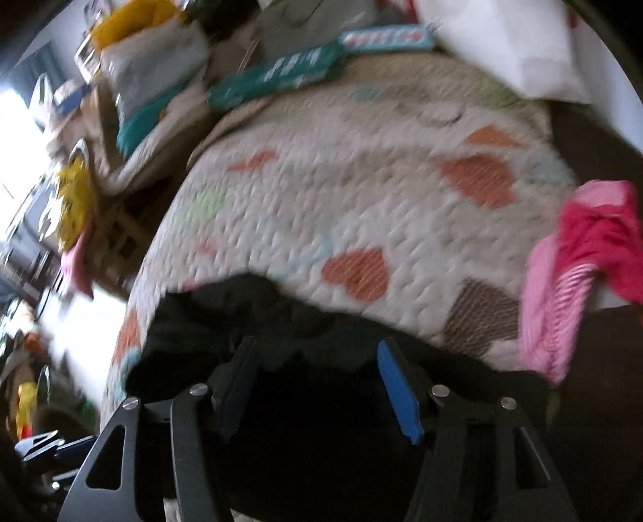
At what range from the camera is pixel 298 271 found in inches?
9.49

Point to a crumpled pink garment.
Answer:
(582,257)

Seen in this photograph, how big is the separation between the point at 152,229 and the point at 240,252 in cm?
104.4

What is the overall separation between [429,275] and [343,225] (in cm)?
10.2

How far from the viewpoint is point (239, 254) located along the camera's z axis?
27.2 centimetres

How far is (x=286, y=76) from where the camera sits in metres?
0.37

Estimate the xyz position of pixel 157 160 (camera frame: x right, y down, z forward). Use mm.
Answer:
(-421, -304, 496)

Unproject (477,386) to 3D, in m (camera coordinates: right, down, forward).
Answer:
(0.106, 0.073, 0.127)

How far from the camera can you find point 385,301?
0.20m

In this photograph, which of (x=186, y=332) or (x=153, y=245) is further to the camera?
(x=153, y=245)

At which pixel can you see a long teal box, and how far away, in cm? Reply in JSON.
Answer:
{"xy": [277, 74], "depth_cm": 37.6}

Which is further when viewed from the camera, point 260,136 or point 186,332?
point 260,136

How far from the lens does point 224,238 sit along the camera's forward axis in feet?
0.95

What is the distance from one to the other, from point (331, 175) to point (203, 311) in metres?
0.21

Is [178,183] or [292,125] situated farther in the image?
[178,183]

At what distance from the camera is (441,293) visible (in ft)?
0.62

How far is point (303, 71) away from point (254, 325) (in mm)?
473

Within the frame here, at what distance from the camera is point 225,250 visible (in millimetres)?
280

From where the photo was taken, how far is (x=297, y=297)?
0.723 feet
